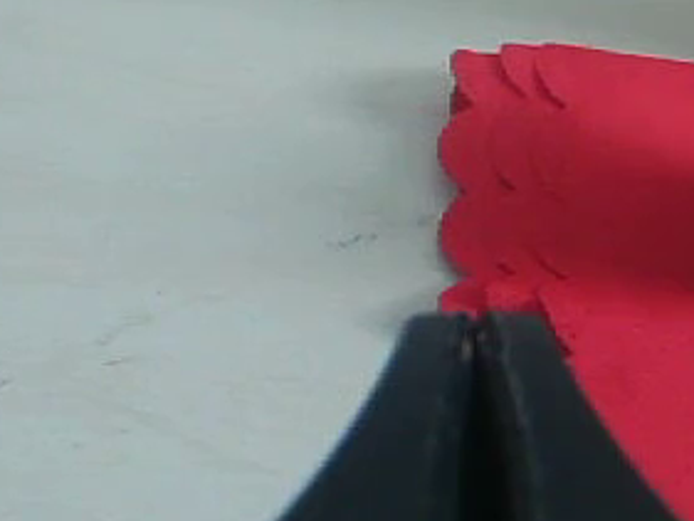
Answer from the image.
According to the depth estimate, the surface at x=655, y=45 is 46 centimeters from the camera.
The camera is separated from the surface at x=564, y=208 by 37 centimeters.
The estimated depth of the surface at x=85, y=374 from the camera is 33 centimeters.
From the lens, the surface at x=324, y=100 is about 42 centimeters away.
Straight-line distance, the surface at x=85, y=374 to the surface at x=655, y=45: 26 centimeters.
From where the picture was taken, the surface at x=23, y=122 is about 40 centimeters away.
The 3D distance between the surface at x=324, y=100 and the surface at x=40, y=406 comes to 15 centimeters.
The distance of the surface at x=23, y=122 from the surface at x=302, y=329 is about 13 centimeters.
